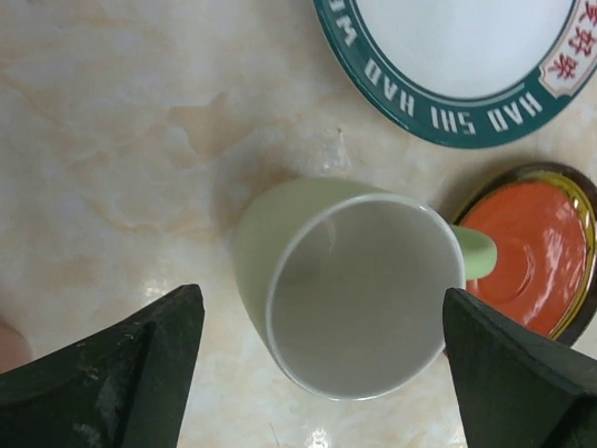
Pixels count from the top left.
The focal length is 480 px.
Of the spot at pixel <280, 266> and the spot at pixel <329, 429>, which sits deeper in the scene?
The spot at pixel <329, 429>.
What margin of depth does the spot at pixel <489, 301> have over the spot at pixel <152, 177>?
About 6.3 cm.
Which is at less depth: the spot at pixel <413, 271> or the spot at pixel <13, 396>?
The spot at pixel <13, 396>.
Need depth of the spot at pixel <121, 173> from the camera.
About 23.4 cm.
